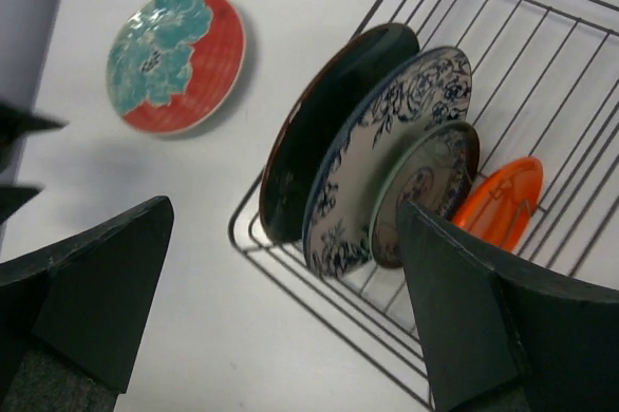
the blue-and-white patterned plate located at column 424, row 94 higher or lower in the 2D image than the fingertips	higher
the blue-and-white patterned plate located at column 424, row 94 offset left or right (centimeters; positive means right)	+10.9
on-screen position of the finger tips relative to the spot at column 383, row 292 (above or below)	above
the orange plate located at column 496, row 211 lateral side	right
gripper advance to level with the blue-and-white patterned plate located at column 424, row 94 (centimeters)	18.0
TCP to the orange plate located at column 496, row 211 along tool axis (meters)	0.094
